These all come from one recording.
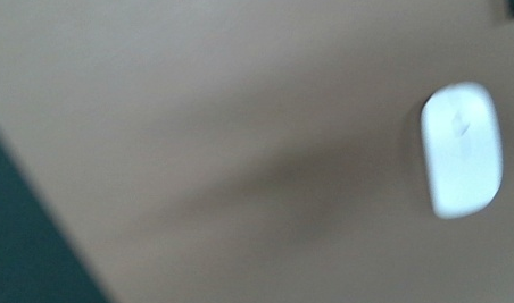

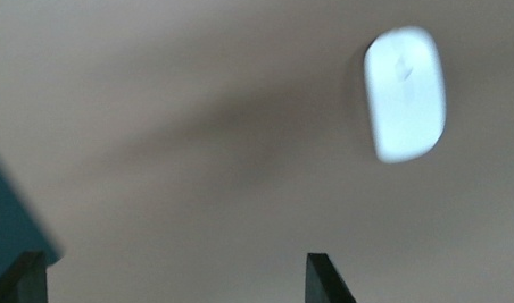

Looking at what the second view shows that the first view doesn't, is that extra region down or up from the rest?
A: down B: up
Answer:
A
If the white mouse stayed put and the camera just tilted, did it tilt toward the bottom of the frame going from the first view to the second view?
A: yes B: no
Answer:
A
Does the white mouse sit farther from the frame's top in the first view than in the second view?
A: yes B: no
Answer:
A
